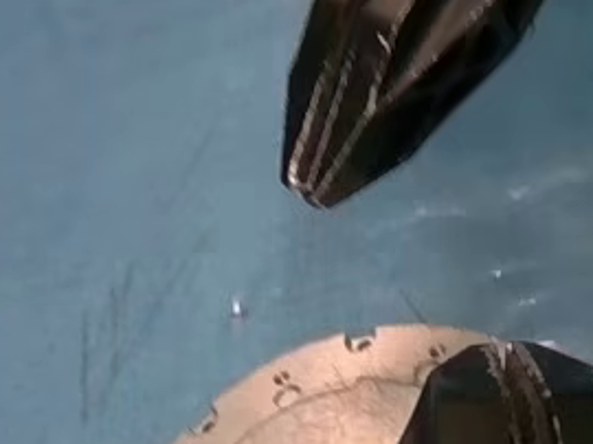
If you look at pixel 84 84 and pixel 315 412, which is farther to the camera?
pixel 84 84

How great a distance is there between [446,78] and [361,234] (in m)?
0.153

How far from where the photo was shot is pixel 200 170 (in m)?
0.334

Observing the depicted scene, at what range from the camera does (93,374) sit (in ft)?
0.897

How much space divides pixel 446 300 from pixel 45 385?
12.7 cm

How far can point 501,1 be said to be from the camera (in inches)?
4.87

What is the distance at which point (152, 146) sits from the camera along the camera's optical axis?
0.360 metres

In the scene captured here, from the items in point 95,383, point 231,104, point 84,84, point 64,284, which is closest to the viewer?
point 95,383

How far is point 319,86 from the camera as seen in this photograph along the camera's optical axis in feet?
0.408

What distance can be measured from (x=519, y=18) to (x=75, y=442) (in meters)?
0.184

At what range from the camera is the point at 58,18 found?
0.483 metres

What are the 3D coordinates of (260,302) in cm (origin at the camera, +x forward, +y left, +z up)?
(27.1, 1.1, -2.5)

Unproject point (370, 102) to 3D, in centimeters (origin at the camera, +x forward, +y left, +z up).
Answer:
(12.2, -1.0, 1.7)

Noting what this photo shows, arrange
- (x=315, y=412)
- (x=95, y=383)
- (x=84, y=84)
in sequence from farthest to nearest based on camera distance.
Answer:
(x=84, y=84) > (x=95, y=383) > (x=315, y=412)

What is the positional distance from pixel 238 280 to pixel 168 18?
199mm

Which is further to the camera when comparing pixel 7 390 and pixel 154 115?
pixel 154 115

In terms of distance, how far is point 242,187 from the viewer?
1.036 ft

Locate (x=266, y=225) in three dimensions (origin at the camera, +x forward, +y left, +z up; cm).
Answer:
(29.7, 0.9, -0.1)

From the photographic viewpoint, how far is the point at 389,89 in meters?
0.122

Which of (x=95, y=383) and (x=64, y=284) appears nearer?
(x=95, y=383)

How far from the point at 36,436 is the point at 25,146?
169 millimetres

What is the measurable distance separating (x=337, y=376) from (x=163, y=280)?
0.558ft

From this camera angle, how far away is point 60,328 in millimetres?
295
